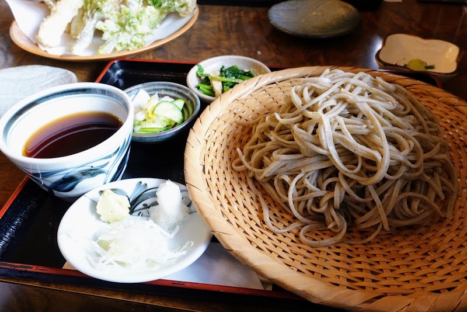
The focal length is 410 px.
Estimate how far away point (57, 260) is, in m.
0.299
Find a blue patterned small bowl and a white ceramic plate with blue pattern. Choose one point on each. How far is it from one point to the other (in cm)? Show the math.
Blue patterned small bowl: pixel (173, 94), depth ≈ 40.8 cm
White ceramic plate with blue pattern: pixel (140, 203), depth ≈ 31.3 cm
Gap across the image ≈ 9.7 cm
Depth gap = 40.8 - 31.3 = 9.5 cm
Total distance = √(gap across the image² + depth gap²) = √(9.7² + 9.5²) = 13.6 cm
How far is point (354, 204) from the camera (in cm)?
32.4
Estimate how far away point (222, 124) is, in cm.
36.1
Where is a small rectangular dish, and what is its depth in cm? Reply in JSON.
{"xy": [420, 55], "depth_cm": 51.9}
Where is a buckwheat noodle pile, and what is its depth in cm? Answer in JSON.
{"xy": [349, 160], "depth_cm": 32.7}
